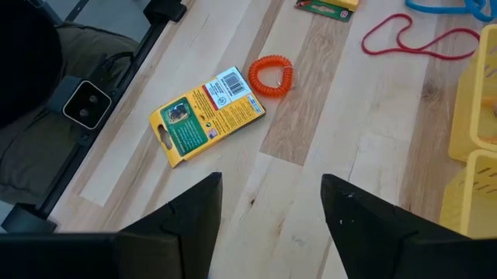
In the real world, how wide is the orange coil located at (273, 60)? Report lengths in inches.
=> about 1.9 in
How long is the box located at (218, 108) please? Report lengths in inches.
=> about 4.4 in
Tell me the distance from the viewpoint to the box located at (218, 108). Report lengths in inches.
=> about 10.6 in
